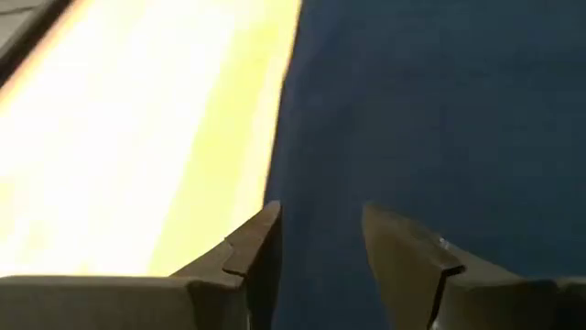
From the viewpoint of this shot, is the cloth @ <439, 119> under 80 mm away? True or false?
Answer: false
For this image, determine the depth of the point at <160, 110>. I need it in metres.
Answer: Its depth is about 0.271 m.
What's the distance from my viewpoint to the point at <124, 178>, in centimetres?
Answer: 23.8 cm.
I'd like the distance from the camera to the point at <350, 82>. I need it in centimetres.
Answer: 22.6 cm from the camera.
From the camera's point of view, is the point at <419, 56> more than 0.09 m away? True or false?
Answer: true
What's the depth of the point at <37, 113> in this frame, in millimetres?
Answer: It's 320 mm away.
